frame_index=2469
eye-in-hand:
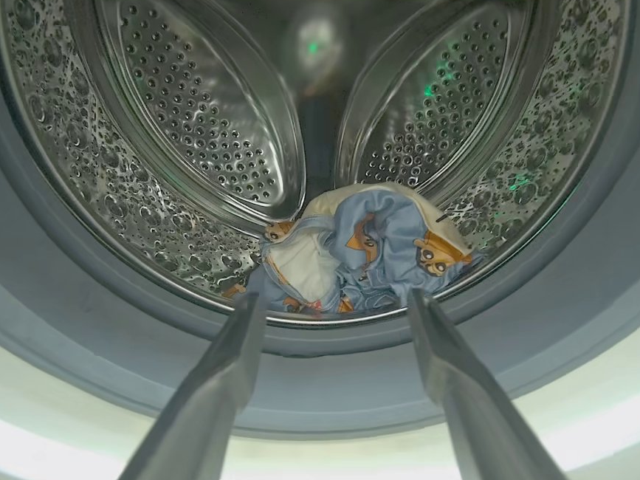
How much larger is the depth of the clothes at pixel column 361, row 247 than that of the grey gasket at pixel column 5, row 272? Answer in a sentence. Compared with the grey gasket at pixel column 5, row 272, the clothes at pixel column 361, row 247 are farther from the lens by 131 millimeters.
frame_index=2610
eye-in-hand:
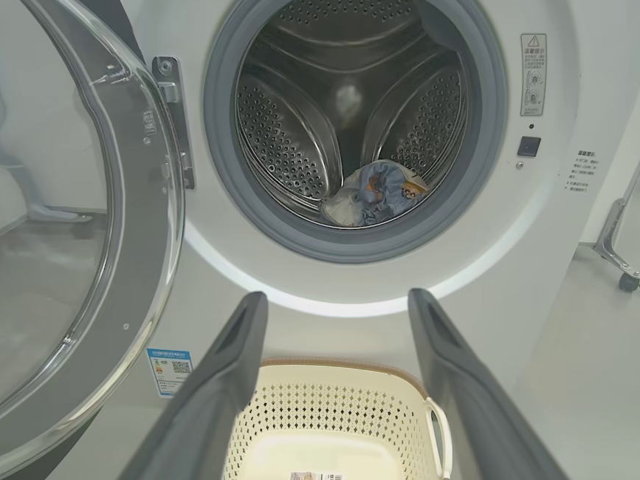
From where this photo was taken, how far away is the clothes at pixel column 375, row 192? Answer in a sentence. As far as I can tell, the clothes at pixel column 375, row 192 are 545 millimeters from the camera.
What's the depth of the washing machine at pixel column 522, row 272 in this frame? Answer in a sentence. The depth at the washing machine at pixel column 522, row 272 is 440 millimeters.
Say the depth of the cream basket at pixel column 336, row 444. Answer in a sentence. Relative to the camera, the cream basket at pixel column 336, row 444 sits at a depth of 531 millimeters.
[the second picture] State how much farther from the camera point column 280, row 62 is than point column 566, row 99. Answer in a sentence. Depth-wise, point column 280, row 62 exceeds point column 566, row 99 by 321 millimeters.
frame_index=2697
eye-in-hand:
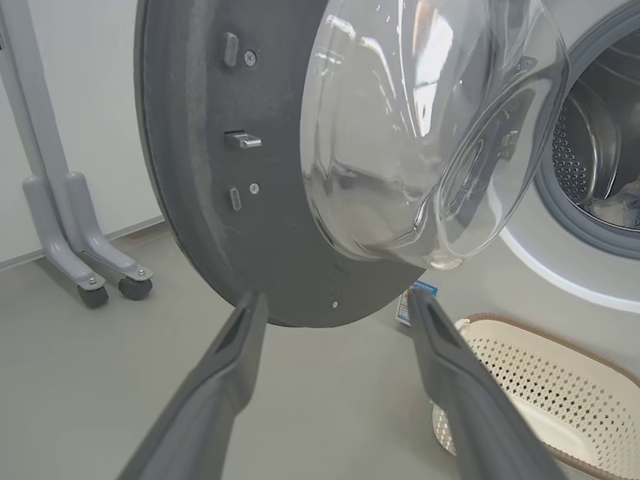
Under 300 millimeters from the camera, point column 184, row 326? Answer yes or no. No.
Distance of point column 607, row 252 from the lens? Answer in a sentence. The distance from the camera to point column 607, row 252 is 489 millimeters.
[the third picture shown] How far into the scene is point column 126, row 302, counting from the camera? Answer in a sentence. As far as I can tell, point column 126, row 302 is 732 millimeters from the camera.
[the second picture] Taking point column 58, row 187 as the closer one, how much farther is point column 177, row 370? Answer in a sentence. Behind point column 58, row 187, at a greater camera distance, sits point column 177, row 370, by 287 millimeters.
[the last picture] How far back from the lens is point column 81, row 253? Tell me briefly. The depth at point column 81, row 253 is 756 millimeters.
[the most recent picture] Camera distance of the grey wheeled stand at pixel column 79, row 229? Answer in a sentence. The grey wheeled stand at pixel column 79, row 229 is at a depth of 729 millimeters.
